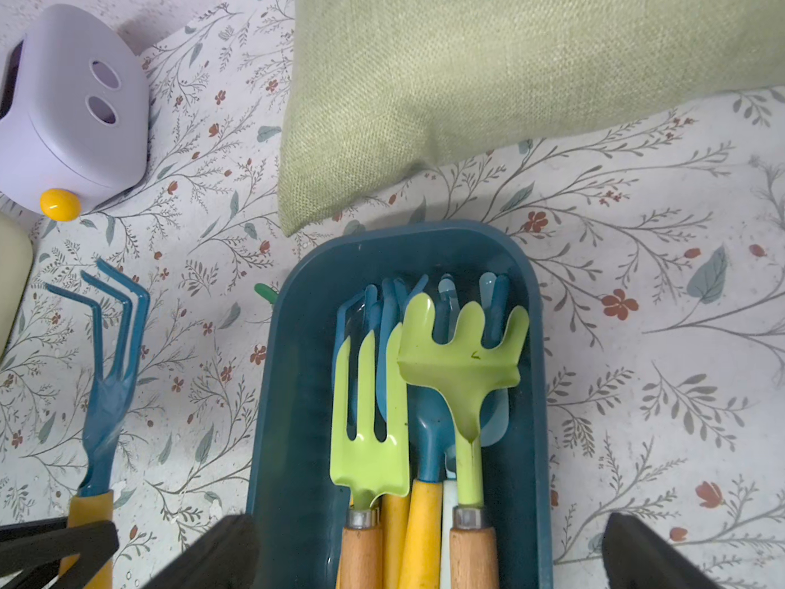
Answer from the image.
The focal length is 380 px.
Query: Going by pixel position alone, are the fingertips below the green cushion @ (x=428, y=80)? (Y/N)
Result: Y.
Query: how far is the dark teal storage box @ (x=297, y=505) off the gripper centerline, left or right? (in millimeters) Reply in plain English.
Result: To line the gripper up with the dark teal storage box, it needs to move 86 mm to the left.
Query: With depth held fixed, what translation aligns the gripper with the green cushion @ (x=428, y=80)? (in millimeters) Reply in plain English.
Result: The sideways and vertical offset from the gripper's axis to the green cushion is 3 mm to the left and 106 mm up.
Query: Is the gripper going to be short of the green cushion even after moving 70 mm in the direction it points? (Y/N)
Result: Y.
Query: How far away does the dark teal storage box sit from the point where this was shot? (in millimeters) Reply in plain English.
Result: The dark teal storage box sits 239 mm from the camera.
